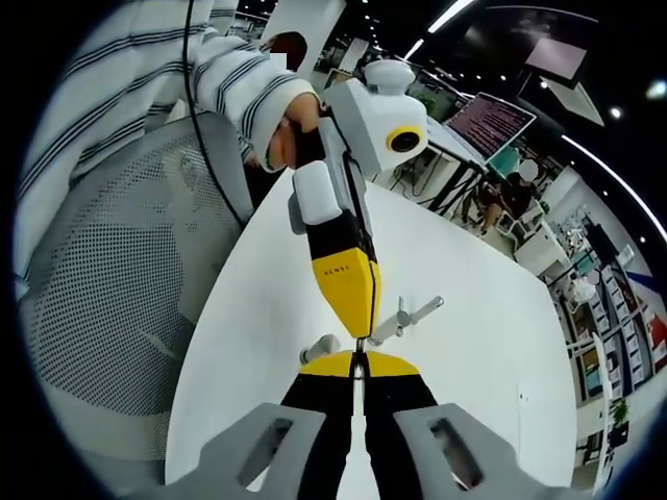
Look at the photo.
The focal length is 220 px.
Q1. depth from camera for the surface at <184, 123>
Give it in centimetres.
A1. 15.9

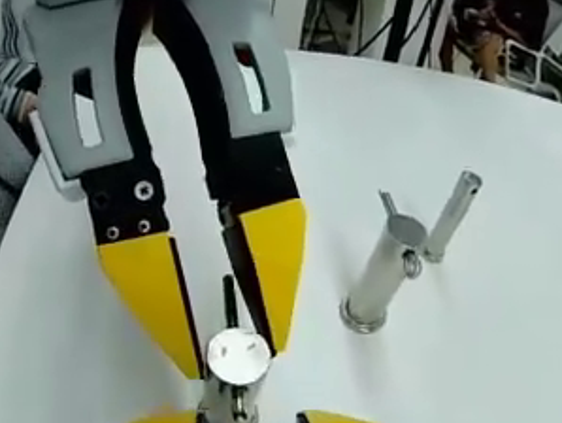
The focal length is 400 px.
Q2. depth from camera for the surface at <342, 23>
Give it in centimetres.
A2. 205.3

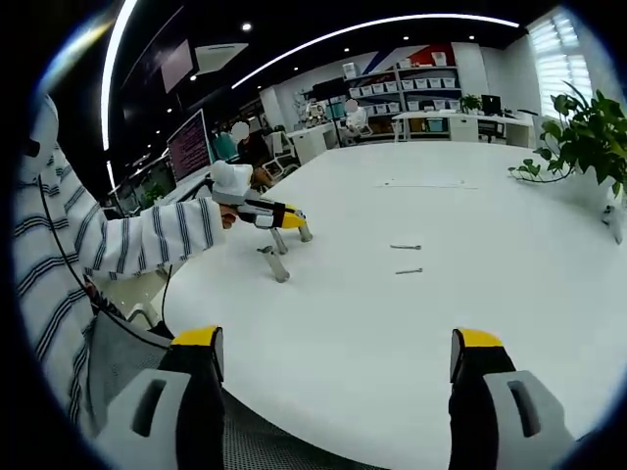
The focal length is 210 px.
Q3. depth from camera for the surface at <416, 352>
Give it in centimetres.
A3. 18.8

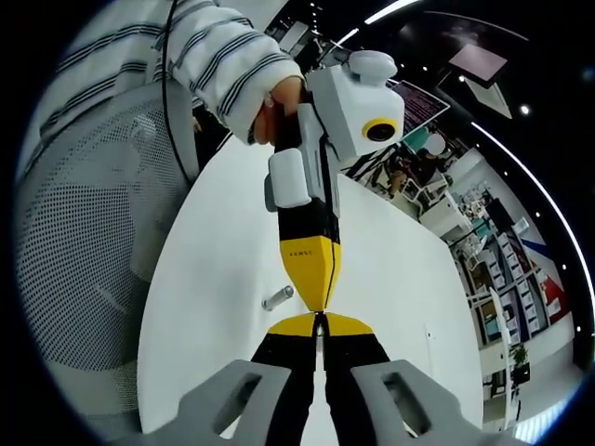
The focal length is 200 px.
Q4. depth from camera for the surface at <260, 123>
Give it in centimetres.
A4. 14.0

